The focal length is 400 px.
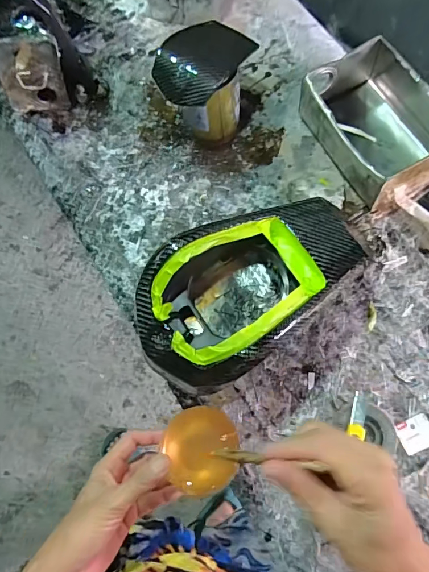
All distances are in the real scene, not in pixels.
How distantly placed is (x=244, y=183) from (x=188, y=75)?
20.0cm

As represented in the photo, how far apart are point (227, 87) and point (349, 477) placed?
1.971ft

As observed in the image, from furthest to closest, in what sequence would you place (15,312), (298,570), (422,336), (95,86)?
(15,312) → (95,86) → (422,336) → (298,570)

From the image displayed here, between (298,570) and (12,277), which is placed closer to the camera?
(298,570)

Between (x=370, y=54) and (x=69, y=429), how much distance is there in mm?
1280

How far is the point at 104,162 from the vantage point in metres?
0.751

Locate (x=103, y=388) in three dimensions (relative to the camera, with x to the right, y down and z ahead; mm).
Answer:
(-365, 337, 1324)

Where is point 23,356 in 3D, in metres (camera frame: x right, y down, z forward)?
(-0.653, 0.240, 1.370)

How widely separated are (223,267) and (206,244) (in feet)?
0.230

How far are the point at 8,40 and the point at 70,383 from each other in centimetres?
100.6

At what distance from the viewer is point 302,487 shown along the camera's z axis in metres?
0.267

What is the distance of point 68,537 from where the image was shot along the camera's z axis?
1.106ft

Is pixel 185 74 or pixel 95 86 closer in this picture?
pixel 185 74

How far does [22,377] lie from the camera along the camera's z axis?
1.345m

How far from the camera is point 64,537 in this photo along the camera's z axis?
13.25 inches

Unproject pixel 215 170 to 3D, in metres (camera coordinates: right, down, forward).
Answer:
(0.003, -0.214, 0.743)

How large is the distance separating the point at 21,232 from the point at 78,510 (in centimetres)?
134.6

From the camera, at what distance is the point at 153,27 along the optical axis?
2.826 feet

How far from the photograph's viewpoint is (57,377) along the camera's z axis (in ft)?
4.404

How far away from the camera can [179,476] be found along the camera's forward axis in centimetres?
39.1

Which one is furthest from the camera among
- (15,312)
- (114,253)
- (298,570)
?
(15,312)

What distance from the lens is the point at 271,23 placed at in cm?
82.4

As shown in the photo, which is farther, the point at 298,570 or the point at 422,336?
the point at 422,336
